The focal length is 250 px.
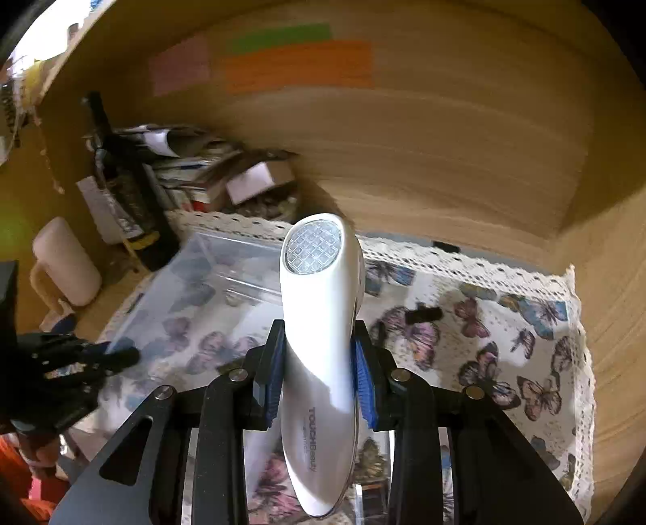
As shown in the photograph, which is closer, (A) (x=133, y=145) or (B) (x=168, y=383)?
(B) (x=168, y=383)

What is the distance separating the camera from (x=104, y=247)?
1.157ft

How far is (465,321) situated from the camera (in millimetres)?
236

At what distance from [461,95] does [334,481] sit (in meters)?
0.36

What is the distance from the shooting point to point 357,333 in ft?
0.35

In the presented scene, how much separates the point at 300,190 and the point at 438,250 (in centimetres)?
22.2

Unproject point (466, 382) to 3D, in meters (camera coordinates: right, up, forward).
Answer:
(0.145, -0.110, 0.192)

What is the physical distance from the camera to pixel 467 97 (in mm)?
199

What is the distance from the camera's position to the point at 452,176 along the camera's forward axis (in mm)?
278

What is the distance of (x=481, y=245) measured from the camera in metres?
0.33

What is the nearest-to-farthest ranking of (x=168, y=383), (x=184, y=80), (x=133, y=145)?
1. (x=168, y=383)
2. (x=133, y=145)
3. (x=184, y=80)

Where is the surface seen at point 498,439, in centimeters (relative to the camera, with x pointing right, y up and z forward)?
(5.4, -5.1, 4.6)

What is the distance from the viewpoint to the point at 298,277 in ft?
0.35

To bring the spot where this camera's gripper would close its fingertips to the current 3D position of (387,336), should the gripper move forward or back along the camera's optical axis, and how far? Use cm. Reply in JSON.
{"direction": "forward", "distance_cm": 10.8}

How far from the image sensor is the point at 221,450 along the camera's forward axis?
0.154 ft

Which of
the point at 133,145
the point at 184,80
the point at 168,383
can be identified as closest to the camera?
the point at 168,383

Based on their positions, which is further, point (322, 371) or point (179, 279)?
point (179, 279)

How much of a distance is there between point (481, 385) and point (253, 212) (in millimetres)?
337

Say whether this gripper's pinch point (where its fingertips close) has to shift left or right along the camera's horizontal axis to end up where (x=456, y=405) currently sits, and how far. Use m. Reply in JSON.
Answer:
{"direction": "right", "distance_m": 0.045}

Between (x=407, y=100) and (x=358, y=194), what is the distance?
155 mm

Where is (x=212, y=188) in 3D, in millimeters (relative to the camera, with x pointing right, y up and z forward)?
(-142, 108, 307)

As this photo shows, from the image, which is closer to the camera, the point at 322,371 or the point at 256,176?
the point at 322,371

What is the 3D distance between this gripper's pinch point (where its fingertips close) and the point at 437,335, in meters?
0.16

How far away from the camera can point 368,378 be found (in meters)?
0.08

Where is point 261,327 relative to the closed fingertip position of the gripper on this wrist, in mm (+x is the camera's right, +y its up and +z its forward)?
(-59, -25, 123)

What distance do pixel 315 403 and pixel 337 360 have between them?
2.0 cm

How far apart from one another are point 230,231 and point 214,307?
10.9 cm
